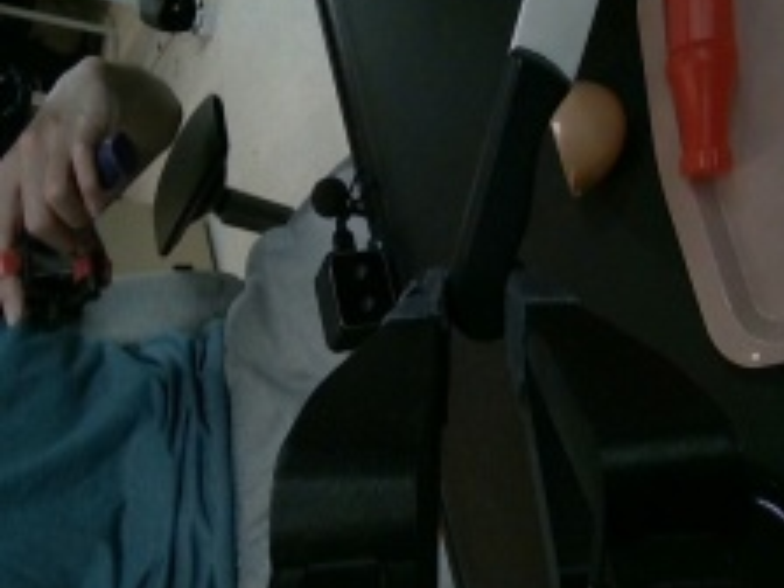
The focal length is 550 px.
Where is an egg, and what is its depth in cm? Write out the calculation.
Pixel: (589, 124)
Endpoints: (559, 143), (623, 125)
Span in the image = √((623 − 559)² + (143 − 125)²) = 66 px
Real span ≈ 2.9 cm
Distance = focal length × real span ÷ span in the image = 550 × 2.9 ÷ 66 = 24.2 cm
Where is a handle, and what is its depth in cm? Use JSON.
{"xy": [495, 218], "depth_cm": 12.4}
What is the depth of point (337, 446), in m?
0.074
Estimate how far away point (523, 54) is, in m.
0.117
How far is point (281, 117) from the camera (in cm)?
166.2
